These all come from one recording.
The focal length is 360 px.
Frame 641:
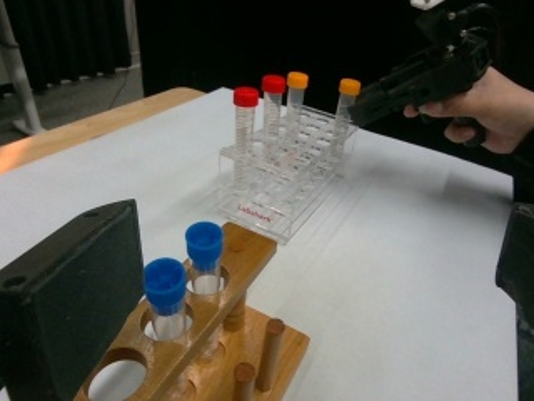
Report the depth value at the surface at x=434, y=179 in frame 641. around 46.4 centimetres
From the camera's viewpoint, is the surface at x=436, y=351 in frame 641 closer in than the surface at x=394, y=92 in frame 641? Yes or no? yes
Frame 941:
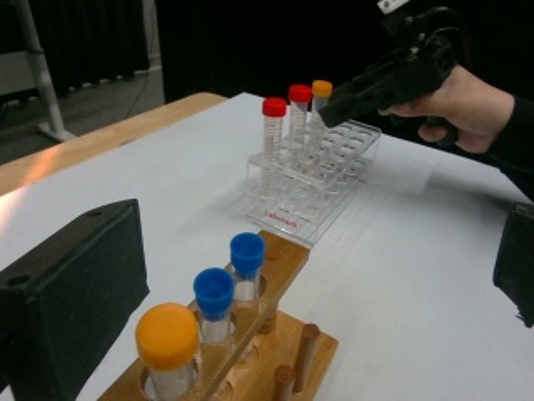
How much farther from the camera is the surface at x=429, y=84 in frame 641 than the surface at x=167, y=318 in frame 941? 19.8 centimetres
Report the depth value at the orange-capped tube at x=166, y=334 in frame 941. around 12.4 centimetres
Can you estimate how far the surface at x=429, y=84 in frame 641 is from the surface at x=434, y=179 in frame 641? around 17.3 centimetres
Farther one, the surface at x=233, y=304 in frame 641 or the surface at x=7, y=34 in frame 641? the surface at x=7, y=34 in frame 641
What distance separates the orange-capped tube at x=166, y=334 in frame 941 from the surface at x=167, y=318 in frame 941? around 0.6 centimetres
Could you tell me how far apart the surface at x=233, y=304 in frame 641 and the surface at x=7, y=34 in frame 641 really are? around 180.5 centimetres
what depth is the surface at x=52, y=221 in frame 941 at around 35.7 centimetres
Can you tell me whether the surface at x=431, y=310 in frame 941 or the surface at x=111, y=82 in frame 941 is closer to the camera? the surface at x=431, y=310 in frame 941
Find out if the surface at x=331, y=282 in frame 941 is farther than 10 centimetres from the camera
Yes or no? yes
